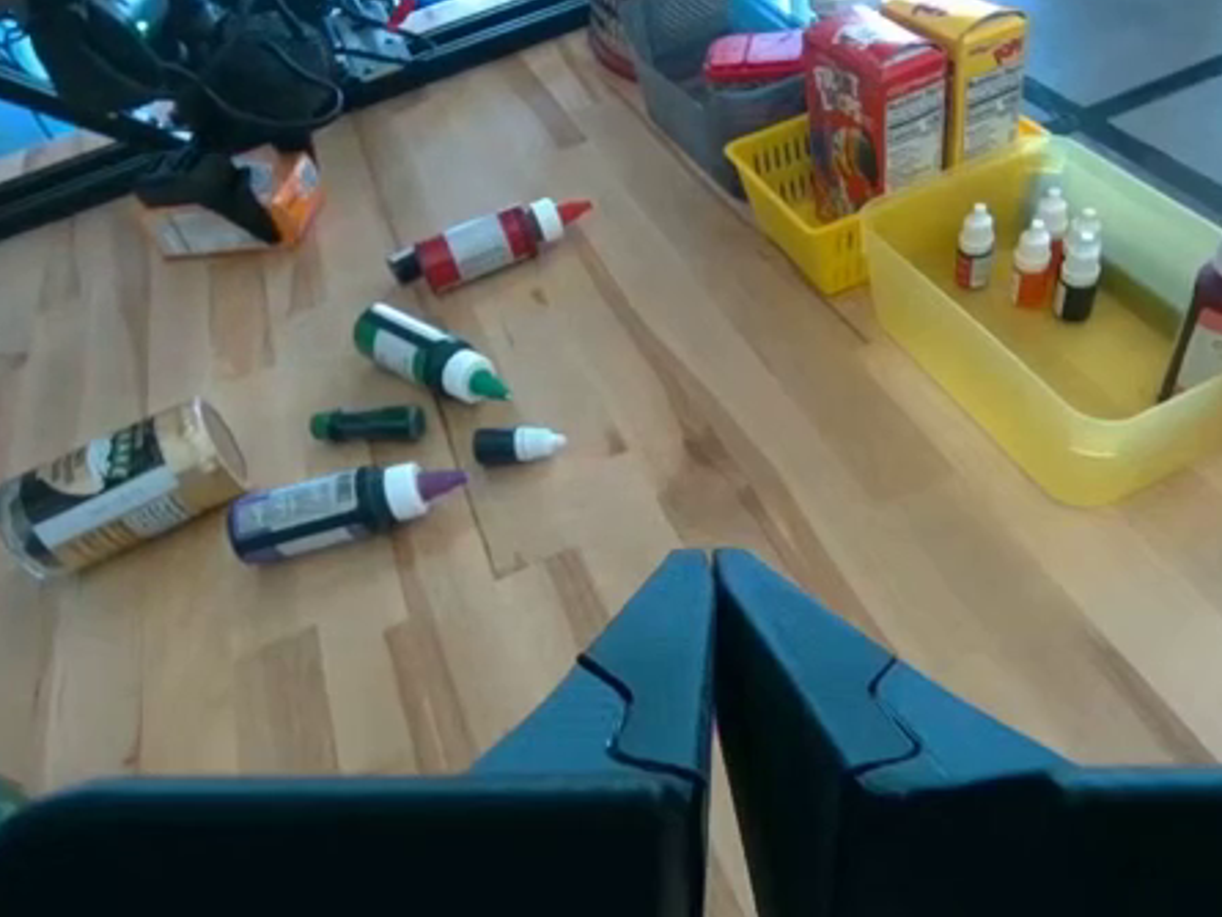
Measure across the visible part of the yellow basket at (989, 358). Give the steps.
True size: about 13.7 cm
Edge pixels: (969, 410), (1175, 204)
Size in the image = sqrt((1175 - 969)^2 + (410 - 204)^2) = 291 px
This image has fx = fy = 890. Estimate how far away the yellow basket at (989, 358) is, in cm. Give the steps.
Depth = focal length * true size / size in the image = 890 * 13.7 / 291 = 41.9 cm
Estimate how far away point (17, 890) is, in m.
0.035
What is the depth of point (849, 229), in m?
0.471
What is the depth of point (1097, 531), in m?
0.382
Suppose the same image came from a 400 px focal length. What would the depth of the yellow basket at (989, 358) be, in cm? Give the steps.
Depth = focal length * true size / size in the image = 400 * 13.7 / 291 = 18.8 cm
